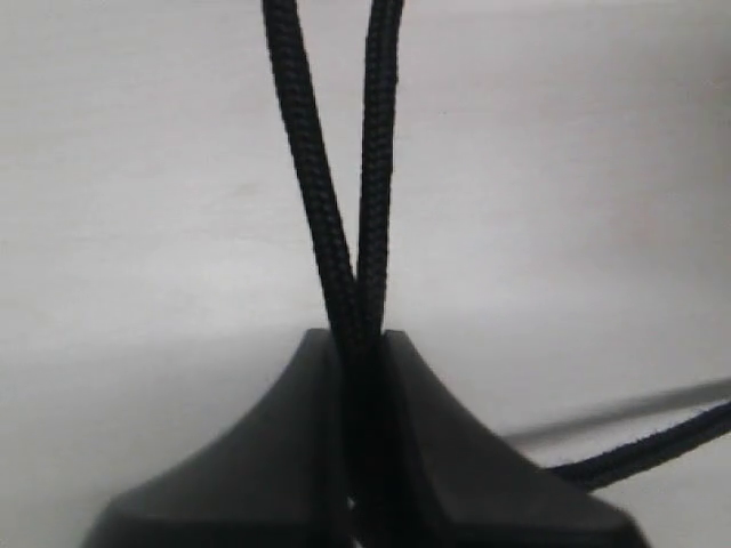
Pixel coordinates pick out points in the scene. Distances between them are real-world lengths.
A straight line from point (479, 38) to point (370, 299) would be 13 cm long.
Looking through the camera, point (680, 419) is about 19 cm away.
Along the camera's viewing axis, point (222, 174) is 20 cm out.
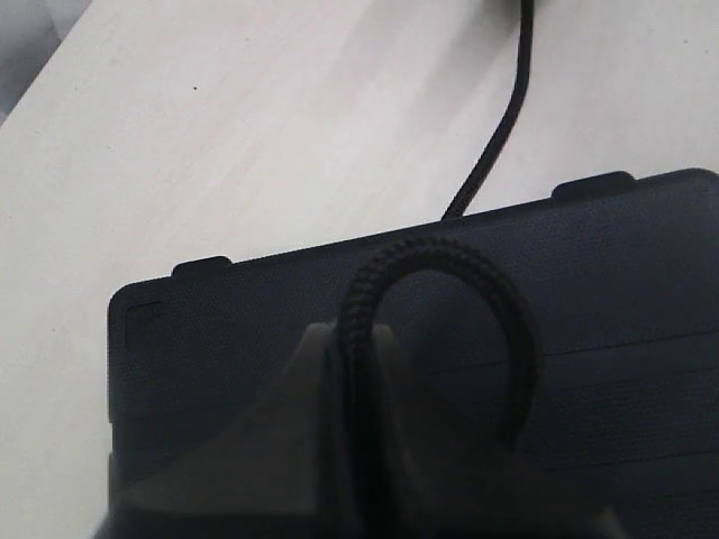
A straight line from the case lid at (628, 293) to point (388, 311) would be 9 cm long.
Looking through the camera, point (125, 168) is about 35 cm away.
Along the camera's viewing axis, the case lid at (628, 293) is 20 cm out.
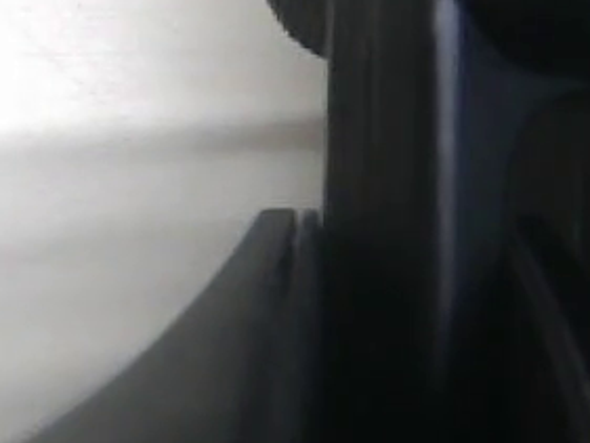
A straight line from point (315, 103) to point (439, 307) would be 14 cm long.
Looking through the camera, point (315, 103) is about 23 cm away.
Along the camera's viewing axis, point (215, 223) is 23 cm out.
